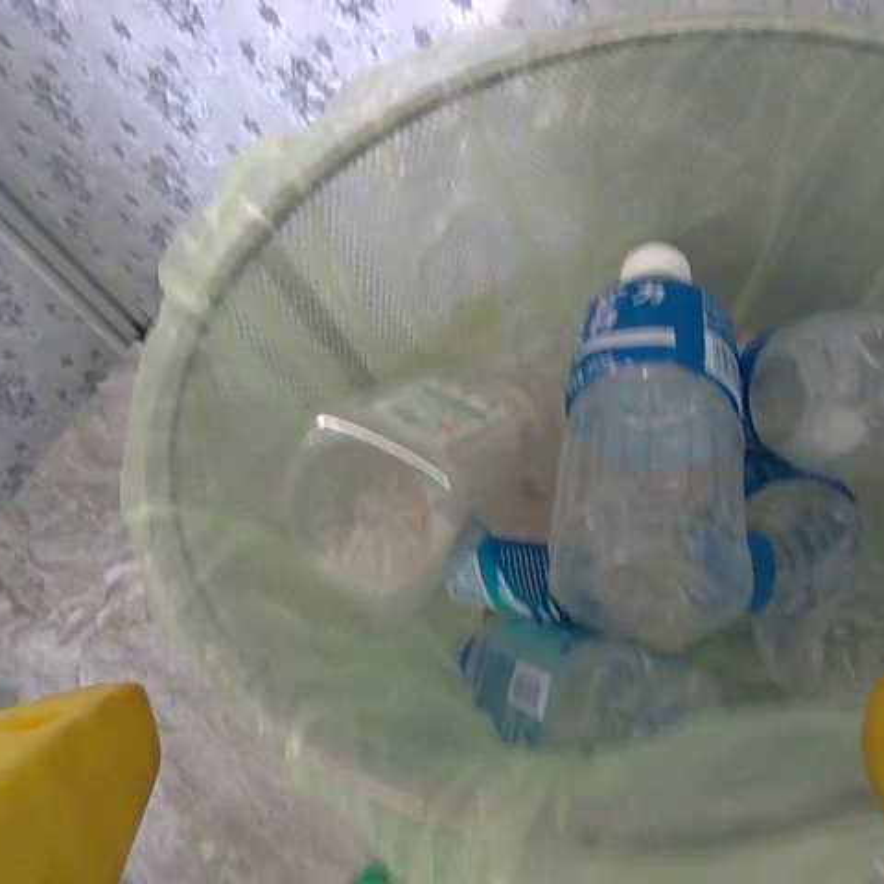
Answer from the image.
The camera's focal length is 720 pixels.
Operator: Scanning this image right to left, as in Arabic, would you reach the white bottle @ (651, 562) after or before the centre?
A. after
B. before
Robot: B.
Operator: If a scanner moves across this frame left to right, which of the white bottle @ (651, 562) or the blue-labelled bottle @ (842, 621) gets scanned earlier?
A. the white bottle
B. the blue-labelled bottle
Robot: A.
